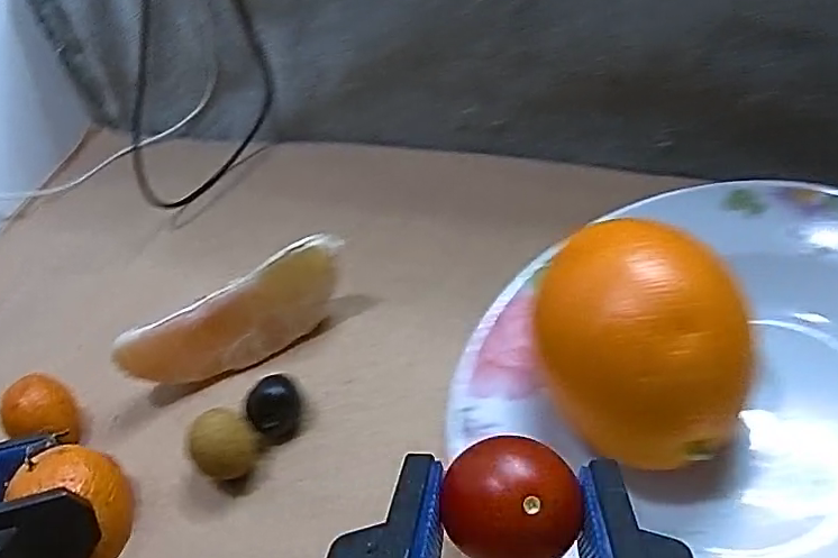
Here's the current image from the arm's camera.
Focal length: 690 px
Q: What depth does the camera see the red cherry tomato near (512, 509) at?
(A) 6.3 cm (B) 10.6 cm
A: (B) 10.6 cm
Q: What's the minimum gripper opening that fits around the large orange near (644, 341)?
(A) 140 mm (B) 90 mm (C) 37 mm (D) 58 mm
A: (D) 58 mm
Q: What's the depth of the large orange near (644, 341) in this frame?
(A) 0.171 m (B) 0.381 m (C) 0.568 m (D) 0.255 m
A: (A) 0.171 m
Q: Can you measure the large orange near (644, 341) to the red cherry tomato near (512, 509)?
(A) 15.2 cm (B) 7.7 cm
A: (B) 7.7 cm
